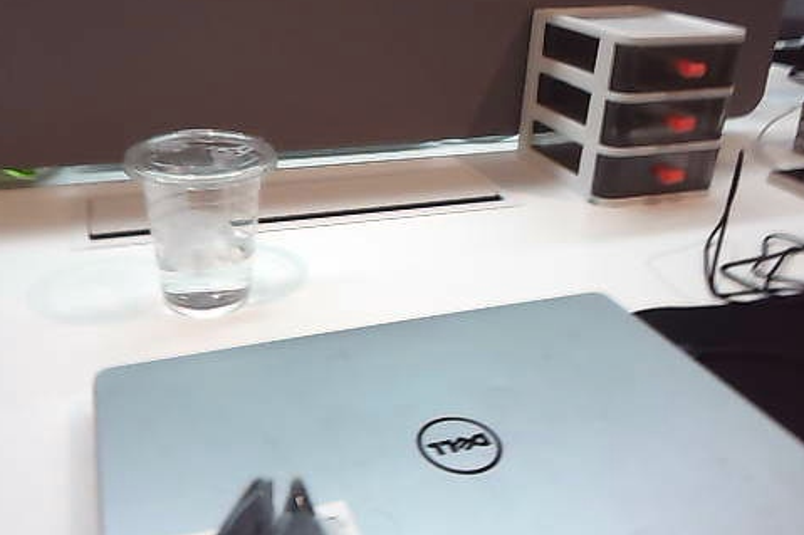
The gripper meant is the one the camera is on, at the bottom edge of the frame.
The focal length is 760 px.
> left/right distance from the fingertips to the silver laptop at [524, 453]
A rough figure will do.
Right 0.09 m.
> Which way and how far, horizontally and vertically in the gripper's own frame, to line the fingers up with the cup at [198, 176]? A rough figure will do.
Left 0.09 m / down 0.13 m.
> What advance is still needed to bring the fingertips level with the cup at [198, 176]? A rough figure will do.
0.34 m.
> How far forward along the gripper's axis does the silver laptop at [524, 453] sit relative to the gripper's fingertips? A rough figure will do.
0.19 m.
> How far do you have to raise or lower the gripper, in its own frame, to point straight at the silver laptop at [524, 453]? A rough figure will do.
Down 0.19 m.
